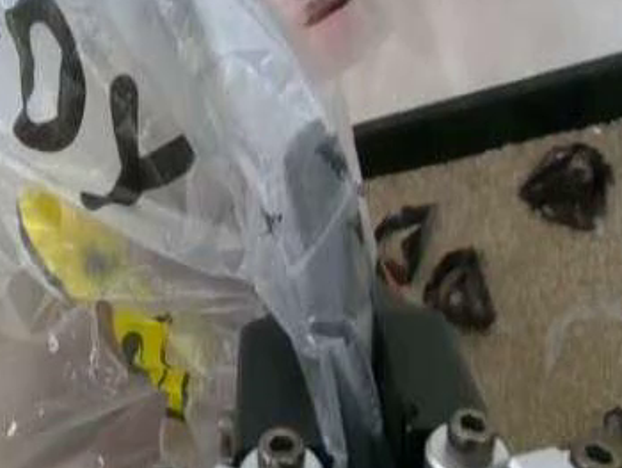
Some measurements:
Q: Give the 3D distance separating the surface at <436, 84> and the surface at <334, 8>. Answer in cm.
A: Roughly 17.2 cm.
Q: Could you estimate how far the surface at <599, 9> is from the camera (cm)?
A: Roughly 44.8 cm.
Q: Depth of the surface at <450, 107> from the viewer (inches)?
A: Roughly 20.2 in.
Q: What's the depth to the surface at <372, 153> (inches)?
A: Roughly 21.8 in.
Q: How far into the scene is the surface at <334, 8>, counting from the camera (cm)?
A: Roughly 35.7 cm.
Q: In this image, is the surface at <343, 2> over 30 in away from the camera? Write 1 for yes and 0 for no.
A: 0
